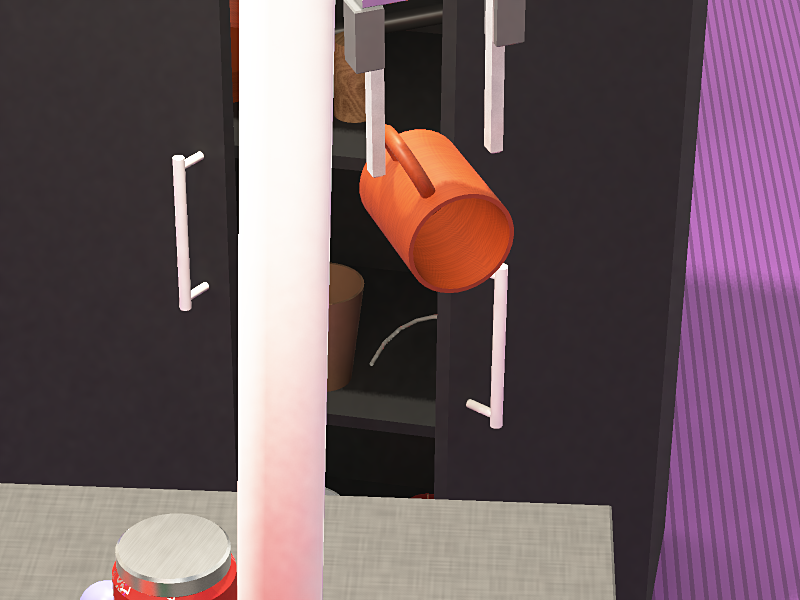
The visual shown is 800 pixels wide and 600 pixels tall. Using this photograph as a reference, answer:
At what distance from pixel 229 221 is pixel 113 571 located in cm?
66.6

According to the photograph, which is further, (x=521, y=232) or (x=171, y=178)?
(x=171, y=178)

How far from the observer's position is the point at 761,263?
3.28m

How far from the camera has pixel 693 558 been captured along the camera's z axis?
2.67m

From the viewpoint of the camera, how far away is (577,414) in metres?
2.13

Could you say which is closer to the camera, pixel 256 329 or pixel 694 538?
pixel 256 329

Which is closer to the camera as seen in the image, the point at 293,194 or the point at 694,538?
the point at 293,194

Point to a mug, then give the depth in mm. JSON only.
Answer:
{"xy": [453, 230], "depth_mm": 1457}

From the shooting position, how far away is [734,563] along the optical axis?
2.66 metres

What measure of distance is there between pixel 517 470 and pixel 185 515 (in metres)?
0.63

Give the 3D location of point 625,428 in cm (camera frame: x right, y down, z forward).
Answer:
(22.1, 12.6, 221.6)

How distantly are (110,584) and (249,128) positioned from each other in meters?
0.65

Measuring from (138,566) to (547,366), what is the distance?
689 millimetres

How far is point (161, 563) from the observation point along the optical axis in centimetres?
144.5

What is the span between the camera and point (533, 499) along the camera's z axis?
2.12 meters

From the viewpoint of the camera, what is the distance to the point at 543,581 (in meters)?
1.63

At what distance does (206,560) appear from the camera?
1448mm

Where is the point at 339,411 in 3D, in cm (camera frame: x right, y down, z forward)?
(-6.3, 11.7, 236.4)
